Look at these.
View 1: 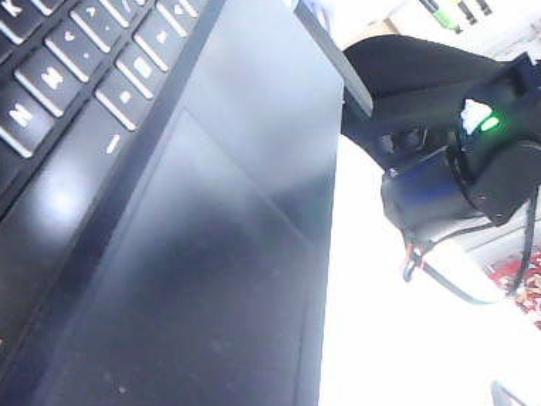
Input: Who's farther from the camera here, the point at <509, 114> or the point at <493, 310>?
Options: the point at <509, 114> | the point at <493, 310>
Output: the point at <493, 310>
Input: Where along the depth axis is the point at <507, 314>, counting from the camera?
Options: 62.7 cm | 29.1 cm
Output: 62.7 cm
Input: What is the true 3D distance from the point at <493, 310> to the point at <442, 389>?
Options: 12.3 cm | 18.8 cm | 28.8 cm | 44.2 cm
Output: 18.8 cm
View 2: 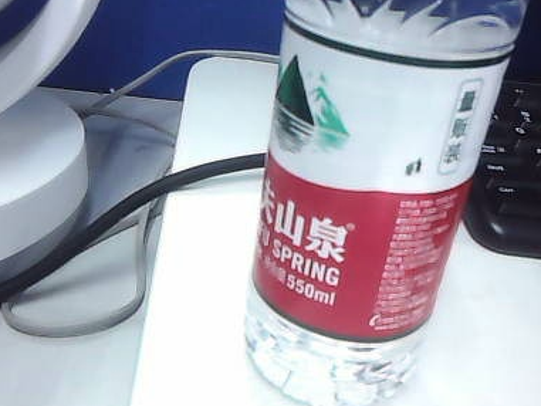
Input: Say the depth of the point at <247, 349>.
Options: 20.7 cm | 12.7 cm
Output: 20.7 cm
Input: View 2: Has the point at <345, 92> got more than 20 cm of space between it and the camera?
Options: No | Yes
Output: No
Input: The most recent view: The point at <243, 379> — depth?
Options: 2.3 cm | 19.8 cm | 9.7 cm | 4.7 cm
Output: 19.8 cm
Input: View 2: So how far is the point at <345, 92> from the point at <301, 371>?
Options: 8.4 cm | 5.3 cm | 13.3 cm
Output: 8.4 cm
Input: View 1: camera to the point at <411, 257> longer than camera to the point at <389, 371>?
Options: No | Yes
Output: Yes
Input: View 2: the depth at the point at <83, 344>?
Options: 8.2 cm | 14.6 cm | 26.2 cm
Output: 26.2 cm
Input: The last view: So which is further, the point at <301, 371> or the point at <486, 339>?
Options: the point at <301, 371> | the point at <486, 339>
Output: the point at <486, 339>
